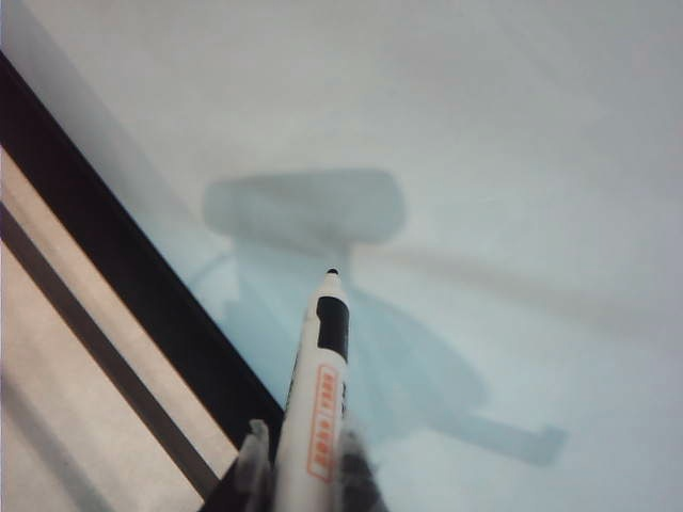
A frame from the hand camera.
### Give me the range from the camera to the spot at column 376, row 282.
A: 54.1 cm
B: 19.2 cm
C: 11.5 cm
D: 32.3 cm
B

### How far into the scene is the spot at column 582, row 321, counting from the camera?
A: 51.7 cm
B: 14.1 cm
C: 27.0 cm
B

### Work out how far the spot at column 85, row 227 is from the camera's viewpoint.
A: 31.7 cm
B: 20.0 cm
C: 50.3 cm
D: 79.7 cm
A

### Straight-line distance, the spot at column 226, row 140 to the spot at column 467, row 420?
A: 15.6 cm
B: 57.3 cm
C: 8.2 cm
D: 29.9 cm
A

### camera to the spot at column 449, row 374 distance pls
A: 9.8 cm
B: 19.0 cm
B

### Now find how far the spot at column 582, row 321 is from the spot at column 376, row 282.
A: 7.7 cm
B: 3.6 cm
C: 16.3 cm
A

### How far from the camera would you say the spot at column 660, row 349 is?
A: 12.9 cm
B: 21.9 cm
A

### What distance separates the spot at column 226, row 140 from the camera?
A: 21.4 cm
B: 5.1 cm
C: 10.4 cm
A

